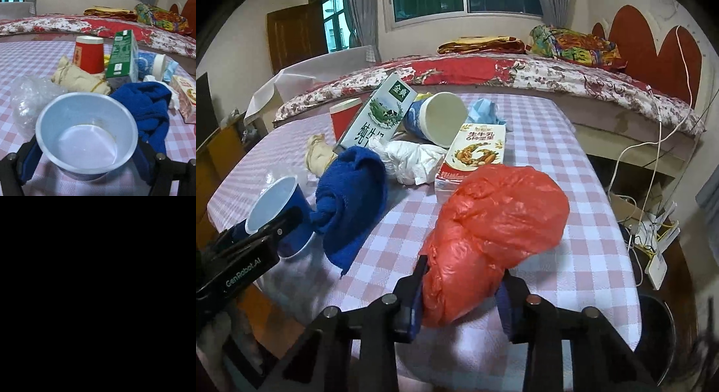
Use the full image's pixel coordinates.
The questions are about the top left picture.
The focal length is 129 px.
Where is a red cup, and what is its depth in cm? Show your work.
Position in the image: (89, 54)
Edge pixels: (73, 55), (103, 55)
Size in pixels = 103 − 73 = 30 px
Physical size ≈ 5.7 cm
Distance from the camera = focal length × physical size ÷ size in pixels = 129 × 5.7 ÷ 30 = 24.5 cm
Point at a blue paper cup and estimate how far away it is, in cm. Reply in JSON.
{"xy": [87, 132], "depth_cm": 13.3}
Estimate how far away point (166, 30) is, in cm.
101.4
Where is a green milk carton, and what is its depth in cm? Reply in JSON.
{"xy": [122, 56], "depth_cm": 19.1}
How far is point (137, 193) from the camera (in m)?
0.094
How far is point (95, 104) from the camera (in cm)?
13.0
